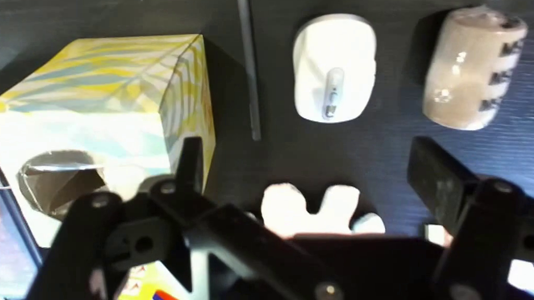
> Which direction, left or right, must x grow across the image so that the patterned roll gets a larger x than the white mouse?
Right
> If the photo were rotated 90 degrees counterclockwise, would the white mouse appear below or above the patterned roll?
Below
